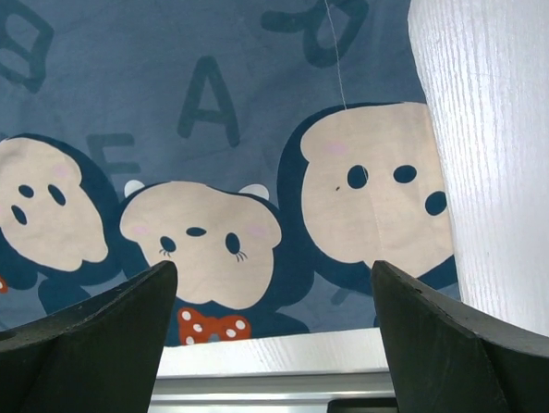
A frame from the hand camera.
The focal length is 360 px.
distance camera to the point at 378,106:
229 mm
which farther the point at 483,358 vs the point at 524,68:
The point at 524,68
more distant of the point at 281,30 / the point at 306,360:
The point at 306,360
distance from camera to the point at 37,85:
275 mm
estimated 3D distance, the point at 524,68 to the point at 306,360:
290 mm
the point at 517,224 range from camera:
243 mm
the point at 378,106 ↔ the point at 281,30 distance:
76 mm
the point at 517,224 distance from the point at 37,85:
362 mm
